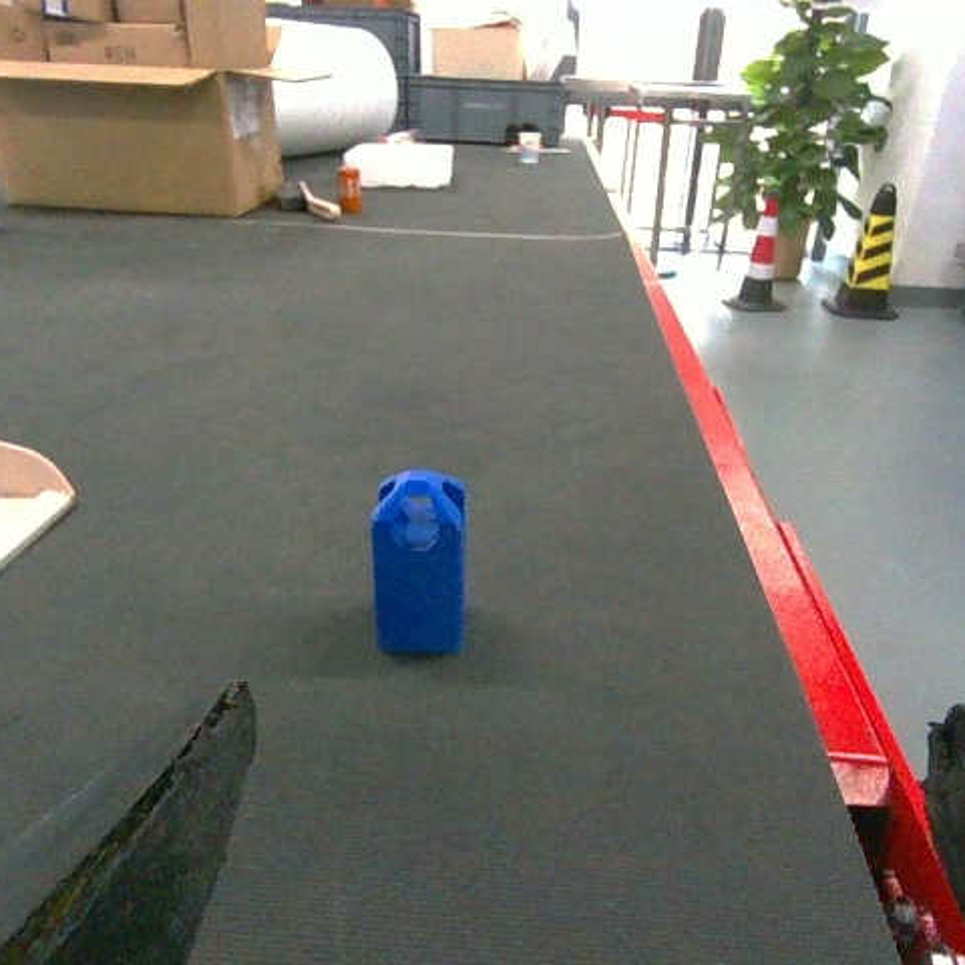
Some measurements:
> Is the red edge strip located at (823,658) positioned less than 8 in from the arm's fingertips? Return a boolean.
false
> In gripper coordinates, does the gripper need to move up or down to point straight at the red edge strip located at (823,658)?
down
